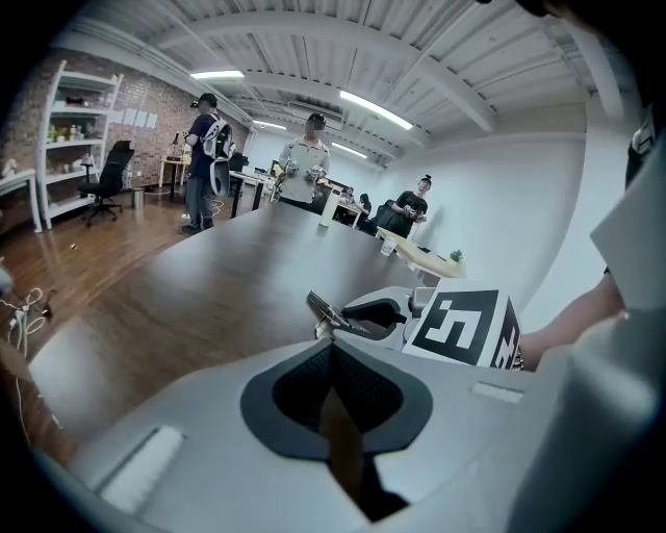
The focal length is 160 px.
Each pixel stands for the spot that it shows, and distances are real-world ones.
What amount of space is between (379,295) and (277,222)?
20.99 inches

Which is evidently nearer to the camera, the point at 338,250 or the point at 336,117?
the point at 338,250

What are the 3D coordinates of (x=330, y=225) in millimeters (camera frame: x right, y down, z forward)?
(-17, -227, 917)

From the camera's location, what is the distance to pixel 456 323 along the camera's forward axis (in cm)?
9.1

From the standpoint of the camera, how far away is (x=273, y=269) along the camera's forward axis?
0.333 meters

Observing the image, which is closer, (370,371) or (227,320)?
(370,371)

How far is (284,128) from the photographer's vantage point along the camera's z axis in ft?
14.451

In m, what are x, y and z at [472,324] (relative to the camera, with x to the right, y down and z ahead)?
(0.095, 0.041, 0.082)

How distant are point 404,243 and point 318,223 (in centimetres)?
113.5

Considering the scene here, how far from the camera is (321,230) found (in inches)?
29.27

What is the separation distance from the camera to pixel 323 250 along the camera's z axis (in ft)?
1.753

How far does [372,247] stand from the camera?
2.727 feet

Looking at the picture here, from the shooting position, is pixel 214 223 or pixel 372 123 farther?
pixel 372 123

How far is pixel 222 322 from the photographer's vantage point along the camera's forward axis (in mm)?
180

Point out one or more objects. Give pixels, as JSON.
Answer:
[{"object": "clip", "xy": [327, 309]}]

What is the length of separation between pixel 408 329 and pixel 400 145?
568.2 cm

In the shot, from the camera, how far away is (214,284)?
0.738 feet

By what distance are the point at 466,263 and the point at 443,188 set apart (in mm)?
1514
